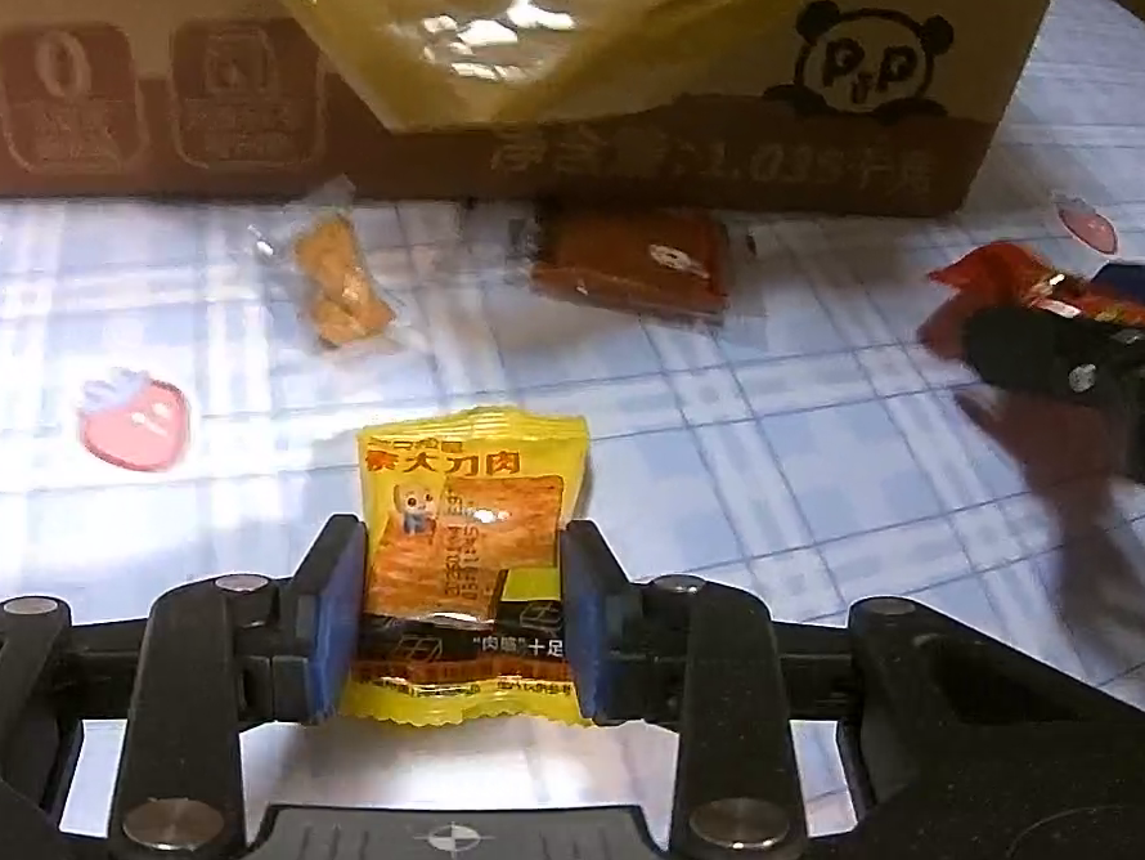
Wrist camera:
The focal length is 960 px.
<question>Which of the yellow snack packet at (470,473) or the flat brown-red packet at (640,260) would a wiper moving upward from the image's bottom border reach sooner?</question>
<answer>the yellow snack packet</answer>
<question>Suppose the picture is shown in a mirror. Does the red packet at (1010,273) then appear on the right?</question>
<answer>no</answer>
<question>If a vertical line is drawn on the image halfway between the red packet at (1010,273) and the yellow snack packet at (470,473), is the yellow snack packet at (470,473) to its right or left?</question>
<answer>left</answer>
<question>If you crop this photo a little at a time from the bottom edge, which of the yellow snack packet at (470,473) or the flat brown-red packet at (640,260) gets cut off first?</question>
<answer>the yellow snack packet</answer>
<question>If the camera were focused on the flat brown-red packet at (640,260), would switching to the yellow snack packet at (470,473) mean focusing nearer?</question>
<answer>yes</answer>
